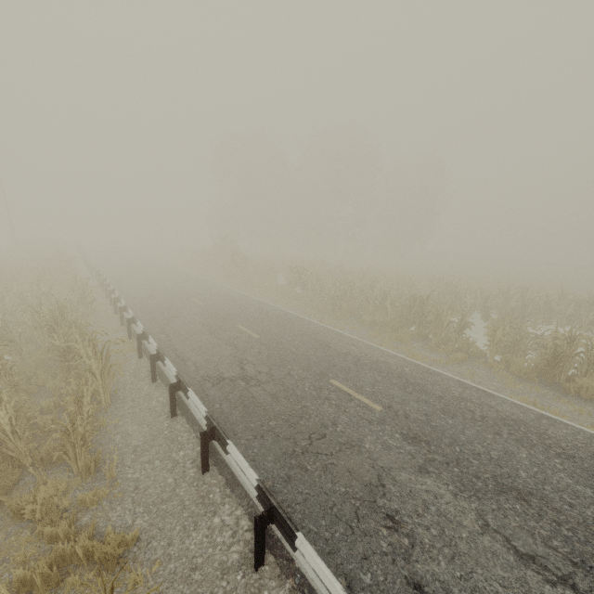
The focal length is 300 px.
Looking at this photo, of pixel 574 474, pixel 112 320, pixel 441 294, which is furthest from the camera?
pixel 441 294

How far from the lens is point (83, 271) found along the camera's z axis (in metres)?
26.9

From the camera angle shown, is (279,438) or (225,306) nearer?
(279,438)

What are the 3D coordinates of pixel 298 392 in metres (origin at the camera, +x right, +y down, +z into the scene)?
(0.04, 2.55, 7.98)

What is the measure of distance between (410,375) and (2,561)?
927cm

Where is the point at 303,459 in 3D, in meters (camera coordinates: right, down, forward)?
(0.13, 3.13, 5.71)

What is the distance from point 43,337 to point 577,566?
47.0 feet

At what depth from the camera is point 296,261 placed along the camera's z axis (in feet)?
101

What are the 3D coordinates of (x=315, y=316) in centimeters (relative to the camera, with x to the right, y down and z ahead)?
(98, 103, 1605)

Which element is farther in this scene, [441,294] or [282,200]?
[282,200]

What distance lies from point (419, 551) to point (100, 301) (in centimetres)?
1879

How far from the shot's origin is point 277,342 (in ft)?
37.4

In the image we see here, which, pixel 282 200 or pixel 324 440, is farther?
pixel 282 200

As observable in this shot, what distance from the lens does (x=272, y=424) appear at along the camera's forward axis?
22.0ft

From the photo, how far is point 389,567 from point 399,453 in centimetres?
218

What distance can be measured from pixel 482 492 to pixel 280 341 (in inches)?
301

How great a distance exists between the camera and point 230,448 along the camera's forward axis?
199 inches

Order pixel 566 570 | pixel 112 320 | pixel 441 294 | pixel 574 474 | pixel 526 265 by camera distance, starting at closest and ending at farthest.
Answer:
pixel 566 570 < pixel 574 474 < pixel 112 320 < pixel 441 294 < pixel 526 265

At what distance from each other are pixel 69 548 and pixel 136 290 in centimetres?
1725

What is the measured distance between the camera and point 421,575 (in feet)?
12.6

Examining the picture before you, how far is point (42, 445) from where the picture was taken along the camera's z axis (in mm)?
5809

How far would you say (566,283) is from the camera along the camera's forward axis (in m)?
29.4

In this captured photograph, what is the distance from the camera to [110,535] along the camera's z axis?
407 centimetres
